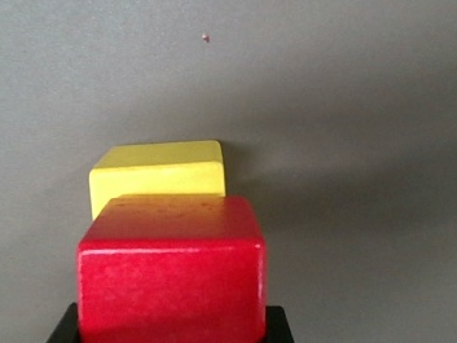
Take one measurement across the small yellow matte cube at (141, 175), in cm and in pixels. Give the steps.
Physical size ≈ 5.1 cm
Edges: (89, 185), (223, 161)
Size in pixels = √((223 − 89)² + (185 − 161)²) = 136 px
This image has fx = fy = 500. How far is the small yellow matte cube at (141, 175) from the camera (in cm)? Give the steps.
Distance from the camera = focal length × physical size ÷ size in pixels = 500 × 5.1 ÷ 136 = 18.8 cm
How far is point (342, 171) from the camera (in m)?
0.235
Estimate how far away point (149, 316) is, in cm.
13.7
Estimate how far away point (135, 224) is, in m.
0.150
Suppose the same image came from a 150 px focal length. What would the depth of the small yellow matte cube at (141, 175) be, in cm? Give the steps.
Distance from the camera = focal length × physical size ÷ size in pixels = 150 × 5.1 ÷ 136 = 5.6 cm
